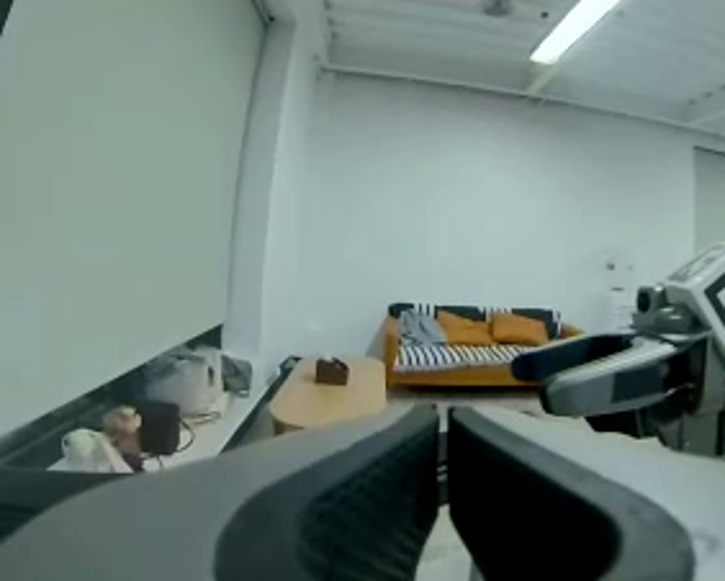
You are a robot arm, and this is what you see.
<question>What's the camera's distance to the spot at pixel 325,91? Give it in meters. No need to be exact. Just the number.</question>
<answer>3.4</answer>
<question>Guess how far the spot at pixel 723,65 is from the lens. Give it in meters. No need to be exact. Just the number.</question>
<answer>2.1</answer>
<question>Let me know the depth of the spot at pixel 430,394. Give it in meters. No need to be exact. Just the number.</question>
<answer>3.1</answer>
<question>How far apart are the spot at pixel 489,340 and the spot at pixel 574,168 in real space, point to point? Give it in meters. No need to be exact. Just the number.</question>
<answer>2.0</answer>
